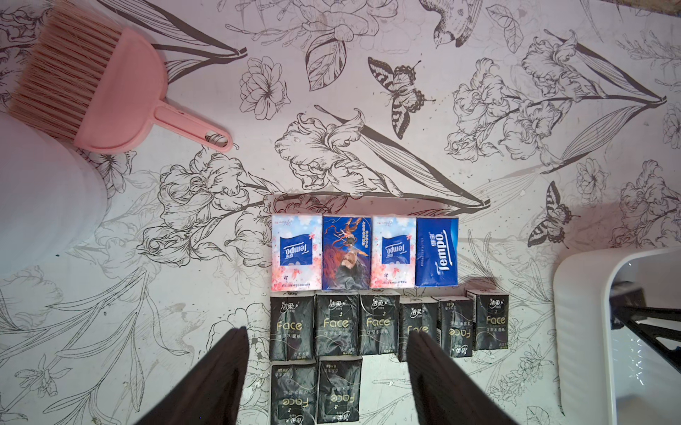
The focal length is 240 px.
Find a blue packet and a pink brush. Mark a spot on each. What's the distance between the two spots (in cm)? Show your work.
Blue packet: pixel (436, 231), depth: about 26.5 cm
Pink brush: pixel (88, 95), depth: about 23.4 cm
Gap across the image: about 37.6 cm
Depth gap = 26.5 - 23.4 = 3.1 cm
Straight-line distance = sqrt(gap across the image^2 + depth gap^2) = sqrt(37.6^2 + 3.1^2) = 37.7 cm
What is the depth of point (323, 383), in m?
0.254
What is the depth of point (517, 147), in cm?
31.5
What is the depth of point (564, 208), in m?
0.326
